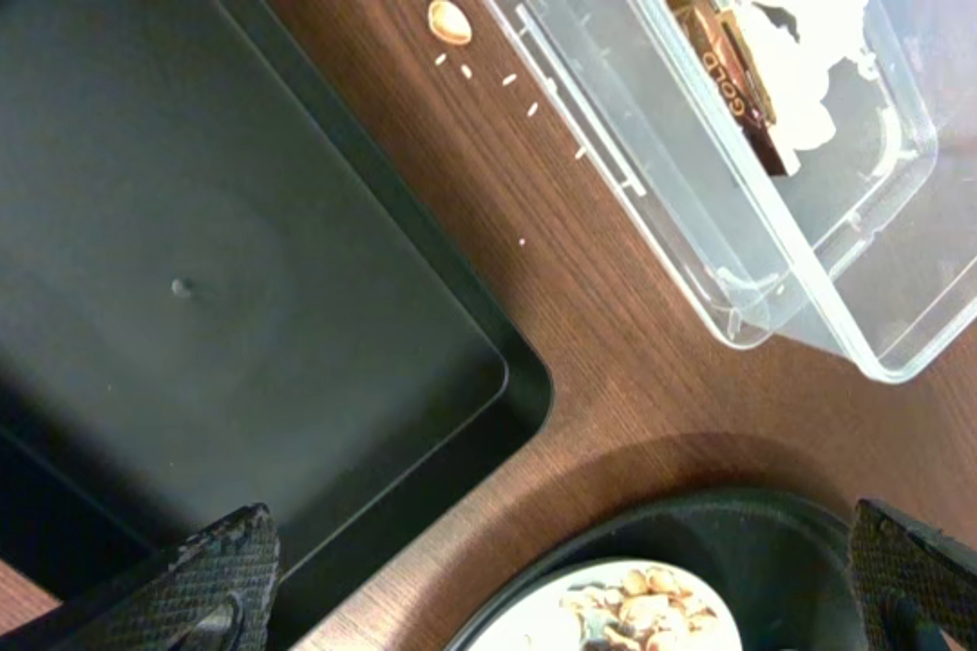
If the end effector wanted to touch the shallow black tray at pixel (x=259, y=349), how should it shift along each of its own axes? You'd move 0.131 meters to the left, 0.046 meters down and 0.148 meters forward.
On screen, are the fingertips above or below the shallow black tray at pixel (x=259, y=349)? In the photo, the fingertips are below the shallow black tray at pixel (x=259, y=349).
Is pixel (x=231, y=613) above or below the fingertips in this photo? In the photo, pixel (x=231, y=613) is below the fingertips.
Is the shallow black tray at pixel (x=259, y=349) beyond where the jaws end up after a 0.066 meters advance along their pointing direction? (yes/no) Yes
